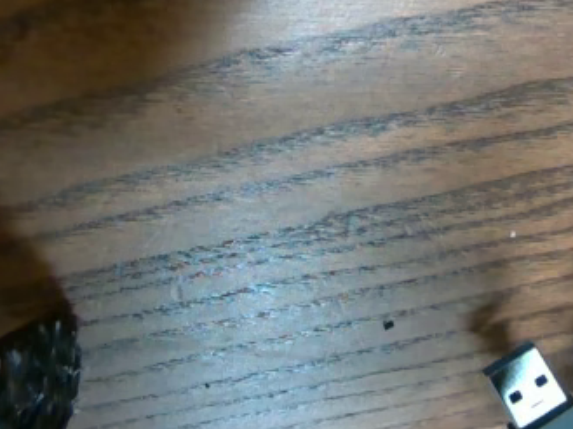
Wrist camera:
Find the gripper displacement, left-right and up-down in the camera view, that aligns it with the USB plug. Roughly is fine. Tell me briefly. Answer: Move 50 millimeters to the right and 44 millimeters down.
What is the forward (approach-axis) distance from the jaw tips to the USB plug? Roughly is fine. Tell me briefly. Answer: The USB plug: 17 millimeters.
